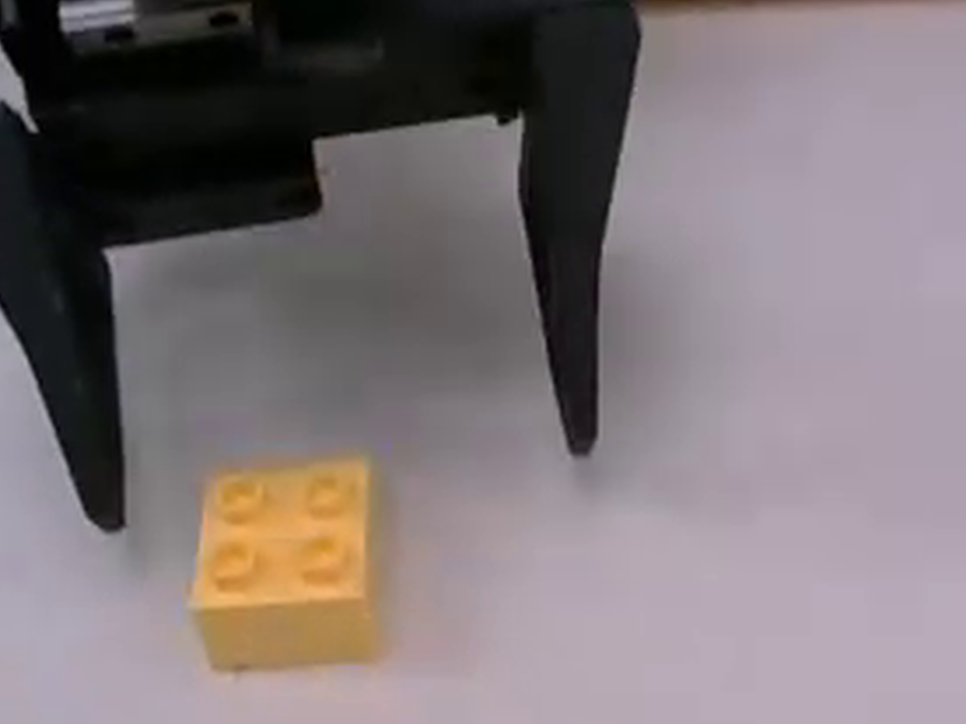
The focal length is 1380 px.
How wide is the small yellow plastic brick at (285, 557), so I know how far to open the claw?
3.1 cm.
